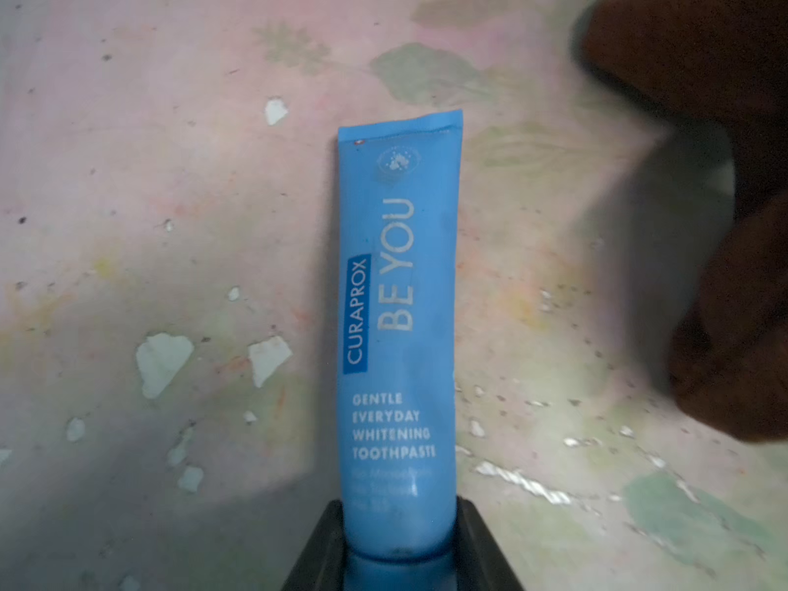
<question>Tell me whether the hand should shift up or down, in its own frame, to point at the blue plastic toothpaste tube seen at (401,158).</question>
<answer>up</answer>
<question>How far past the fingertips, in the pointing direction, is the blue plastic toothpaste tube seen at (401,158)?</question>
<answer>5.1 centimetres</answer>
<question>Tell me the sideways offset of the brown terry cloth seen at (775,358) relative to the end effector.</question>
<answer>right 9.0 centimetres</answer>
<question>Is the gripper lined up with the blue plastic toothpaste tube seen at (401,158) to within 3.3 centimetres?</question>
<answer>nope</answer>
